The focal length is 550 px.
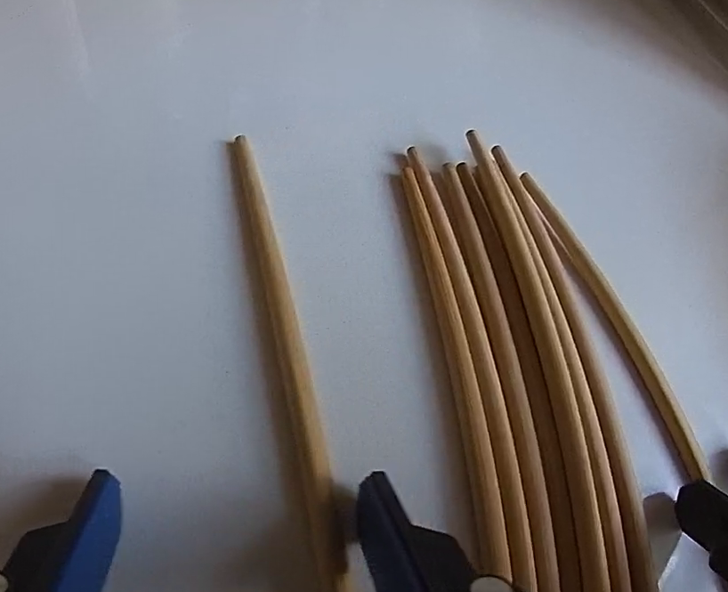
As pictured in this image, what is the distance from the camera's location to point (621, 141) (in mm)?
225

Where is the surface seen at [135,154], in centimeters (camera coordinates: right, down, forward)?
(-7.2, -4.8, 16.3)

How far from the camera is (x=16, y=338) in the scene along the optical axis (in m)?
0.125

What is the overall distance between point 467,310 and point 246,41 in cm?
14.1

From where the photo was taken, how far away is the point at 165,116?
17.4 cm

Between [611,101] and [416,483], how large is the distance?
0.698 ft

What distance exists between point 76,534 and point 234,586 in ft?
0.145

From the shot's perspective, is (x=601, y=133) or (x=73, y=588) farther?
(x=601, y=133)

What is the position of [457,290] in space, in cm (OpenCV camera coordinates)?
(2.7, -0.2, 15.7)

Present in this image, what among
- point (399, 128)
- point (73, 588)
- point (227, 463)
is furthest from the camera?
point (399, 128)

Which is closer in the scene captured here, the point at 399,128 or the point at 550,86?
the point at 399,128

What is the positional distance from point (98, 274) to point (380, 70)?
13.7 centimetres

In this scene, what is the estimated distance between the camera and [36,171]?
0.501ft

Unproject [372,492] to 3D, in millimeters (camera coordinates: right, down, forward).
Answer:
(3, 40, 107)

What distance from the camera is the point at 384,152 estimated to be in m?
0.184

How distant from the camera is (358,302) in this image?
0.152 m

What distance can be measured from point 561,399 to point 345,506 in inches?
2.58

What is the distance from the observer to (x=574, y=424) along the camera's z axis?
0.139 metres

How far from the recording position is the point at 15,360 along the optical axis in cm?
12.2

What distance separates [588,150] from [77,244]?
0.199 metres

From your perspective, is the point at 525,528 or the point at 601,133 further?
the point at 601,133

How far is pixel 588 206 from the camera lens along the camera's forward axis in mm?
195

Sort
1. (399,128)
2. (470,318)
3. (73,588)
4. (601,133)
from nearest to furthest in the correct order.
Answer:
(73,588), (470,318), (399,128), (601,133)
